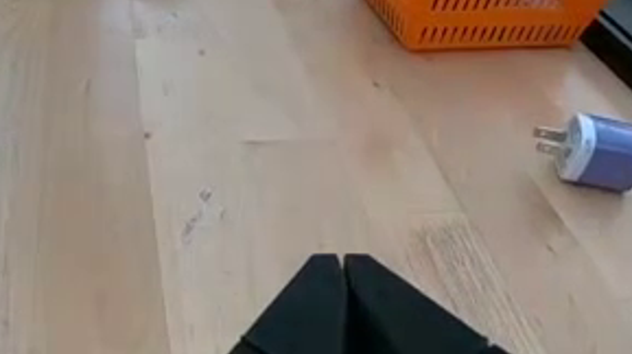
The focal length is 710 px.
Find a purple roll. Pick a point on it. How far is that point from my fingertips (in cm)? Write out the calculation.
Where the fingertips would meet: pixel (340, 281), depth ≈ 10.9 cm
Purple roll: pixel (595, 151), depth ≈ 33.7 cm
Ahead = object depth - fingertip depth = 33.7 - 10.9 = 22.8 cm
Right of the fingertips ≈ 14.4 cm
Down from the fingertips ≈ -2.3 cm
Straight-line distance = sqrt(ahead^2 + right^2 + down^2) = sqrt(22.8^2 + 14.4^2 + (-2.3)^2) = 27.1 cm
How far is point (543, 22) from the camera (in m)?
0.447
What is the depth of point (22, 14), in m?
0.417
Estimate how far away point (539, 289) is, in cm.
29.3
